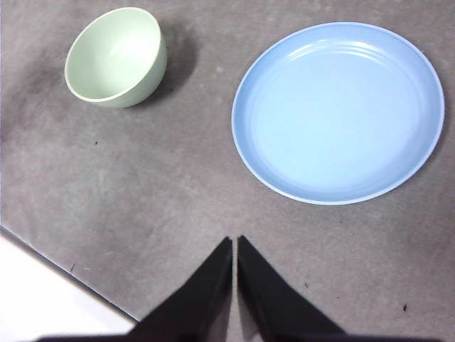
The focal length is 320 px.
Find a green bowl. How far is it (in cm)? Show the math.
Location: (117, 57)
Edges: (67, 57), (166, 57)
Apparent span = 166 - 67 = 99 px
Physical span ≈ 12.8 cm
Depth = focal length * physical span / apparent span = 320 * 12.8 / 99 = 41.4 cm
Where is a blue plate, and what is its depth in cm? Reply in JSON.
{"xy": [338, 107], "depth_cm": 33.9}
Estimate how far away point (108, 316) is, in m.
0.343
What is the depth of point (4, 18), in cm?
59.1
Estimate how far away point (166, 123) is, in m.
0.404
